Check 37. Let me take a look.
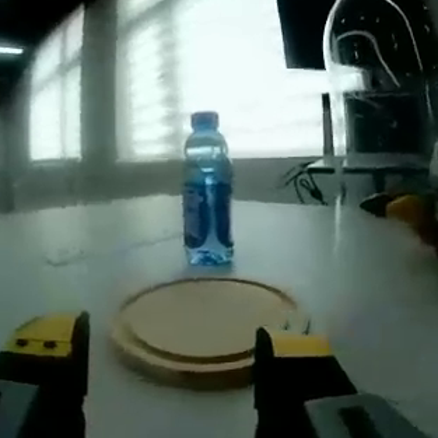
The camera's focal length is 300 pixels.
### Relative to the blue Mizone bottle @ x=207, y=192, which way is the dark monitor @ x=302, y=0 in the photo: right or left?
right

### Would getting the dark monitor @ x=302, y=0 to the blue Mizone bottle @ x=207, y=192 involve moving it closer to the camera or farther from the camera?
closer

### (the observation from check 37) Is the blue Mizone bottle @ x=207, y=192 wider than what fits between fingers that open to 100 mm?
No.

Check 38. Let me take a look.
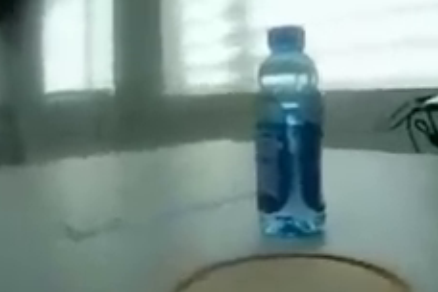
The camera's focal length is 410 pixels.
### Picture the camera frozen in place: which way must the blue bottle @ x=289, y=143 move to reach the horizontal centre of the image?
left

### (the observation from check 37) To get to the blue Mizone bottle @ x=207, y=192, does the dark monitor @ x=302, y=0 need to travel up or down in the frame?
down

